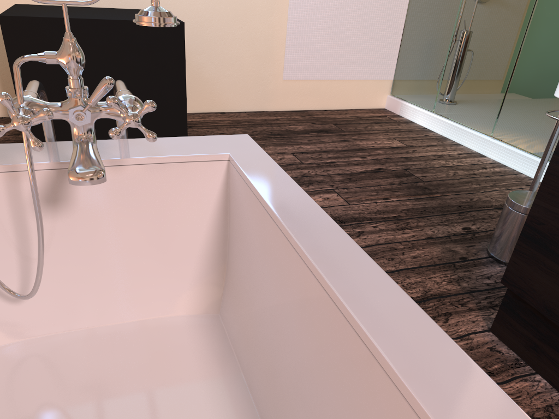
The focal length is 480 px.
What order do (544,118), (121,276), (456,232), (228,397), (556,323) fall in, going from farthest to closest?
(544,118) → (456,232) → (556,323) → (121,276) → (228,397)

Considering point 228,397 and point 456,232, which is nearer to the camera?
point 228,397

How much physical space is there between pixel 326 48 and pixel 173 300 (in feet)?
11.3

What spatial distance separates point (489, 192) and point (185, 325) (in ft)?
7.36

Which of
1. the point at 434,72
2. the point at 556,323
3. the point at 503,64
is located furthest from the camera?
the point at 434,72

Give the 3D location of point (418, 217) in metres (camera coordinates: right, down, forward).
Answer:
(0.70, -0.06, 2.43)

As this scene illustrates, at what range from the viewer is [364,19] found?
13.3 ft

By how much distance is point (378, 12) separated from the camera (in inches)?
160

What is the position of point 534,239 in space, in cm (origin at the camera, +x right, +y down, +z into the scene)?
(74, 3, 140)

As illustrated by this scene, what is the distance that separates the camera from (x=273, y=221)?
0.83m

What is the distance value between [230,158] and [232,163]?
0.07 feet

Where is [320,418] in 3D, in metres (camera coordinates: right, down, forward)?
(0.06, 0.28, 0.72)

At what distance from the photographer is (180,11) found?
11.7ft

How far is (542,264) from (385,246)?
2.65ft

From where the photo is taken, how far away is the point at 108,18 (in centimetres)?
249

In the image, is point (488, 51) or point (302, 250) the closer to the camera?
point (302, 250)

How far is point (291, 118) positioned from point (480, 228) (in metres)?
2.07

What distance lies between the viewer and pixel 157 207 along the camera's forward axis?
3.53 ft

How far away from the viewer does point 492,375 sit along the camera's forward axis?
147 centimetres

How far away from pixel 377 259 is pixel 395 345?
1507mm

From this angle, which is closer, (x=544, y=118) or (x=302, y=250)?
(x=302, y=250)

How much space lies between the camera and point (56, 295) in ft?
3.47

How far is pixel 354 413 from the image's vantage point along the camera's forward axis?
617 mm
